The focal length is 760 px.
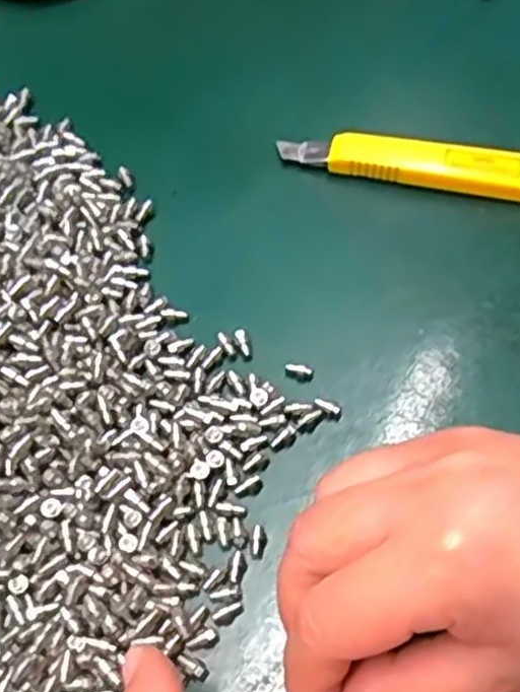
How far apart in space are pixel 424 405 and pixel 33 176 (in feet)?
0.599

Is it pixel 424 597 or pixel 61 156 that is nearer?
pixel 424 597

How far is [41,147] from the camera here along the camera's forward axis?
336 mm

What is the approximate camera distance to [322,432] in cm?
26.6

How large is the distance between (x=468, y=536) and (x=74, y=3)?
1.064 feet

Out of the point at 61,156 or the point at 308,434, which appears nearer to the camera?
the point at 308,434

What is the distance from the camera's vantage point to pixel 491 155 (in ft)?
0.988

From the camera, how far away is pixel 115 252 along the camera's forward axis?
1.008 ft

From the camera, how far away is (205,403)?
27.1 cm

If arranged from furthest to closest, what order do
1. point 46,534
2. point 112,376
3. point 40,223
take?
1. point 40,223
2. point 112,376
3. point 46,534

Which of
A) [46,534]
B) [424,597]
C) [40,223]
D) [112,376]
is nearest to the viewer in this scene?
[424,597]

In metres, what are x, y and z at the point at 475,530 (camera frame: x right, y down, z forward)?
(0.051, 0.044, 0.172)

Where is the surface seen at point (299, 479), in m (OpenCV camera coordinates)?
(0.014, 0.047, 0.259)

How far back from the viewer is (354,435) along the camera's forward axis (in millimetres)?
263

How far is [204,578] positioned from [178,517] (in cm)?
2.3

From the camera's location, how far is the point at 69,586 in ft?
0.777

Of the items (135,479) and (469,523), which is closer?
(469,523)

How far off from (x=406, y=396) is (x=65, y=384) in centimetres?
11.9

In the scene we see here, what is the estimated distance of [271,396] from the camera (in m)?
0.268

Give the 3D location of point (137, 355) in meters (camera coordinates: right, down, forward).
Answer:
(-0.043, 0.005, 0.281)

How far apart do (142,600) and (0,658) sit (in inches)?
1.85

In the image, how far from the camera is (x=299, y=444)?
0.266 meters

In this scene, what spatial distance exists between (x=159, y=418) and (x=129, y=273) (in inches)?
2.50
